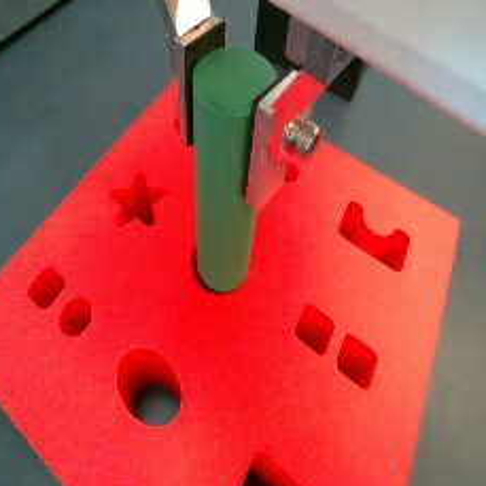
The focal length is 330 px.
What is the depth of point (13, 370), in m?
0.17
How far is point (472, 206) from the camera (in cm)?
28.9
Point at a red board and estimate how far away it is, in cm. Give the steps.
Position in the image: (313, 374)
Edge pixels: (7, 266), (433, 353)
Size in pixels = sqrt((433 - 7)^2 + (353 - 266)^2) = 435 px
Actual size ≈ 24.9 cm
Depth = focal length * actual size / size in pixels = 330 * 24.9 / 435 = 18.9 cm
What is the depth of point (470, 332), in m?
0.24
